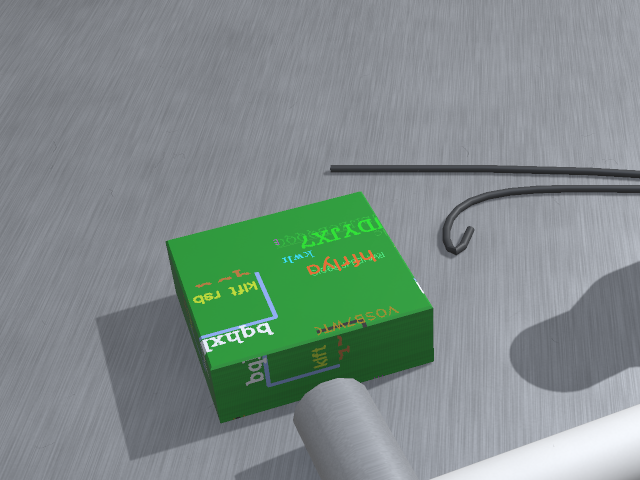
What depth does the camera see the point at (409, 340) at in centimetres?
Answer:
38.3
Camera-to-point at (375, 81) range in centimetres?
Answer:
54.8
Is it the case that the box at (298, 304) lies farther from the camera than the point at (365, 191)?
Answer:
no
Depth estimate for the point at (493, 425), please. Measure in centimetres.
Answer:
37.0
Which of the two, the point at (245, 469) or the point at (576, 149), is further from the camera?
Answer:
point at (576, 149)
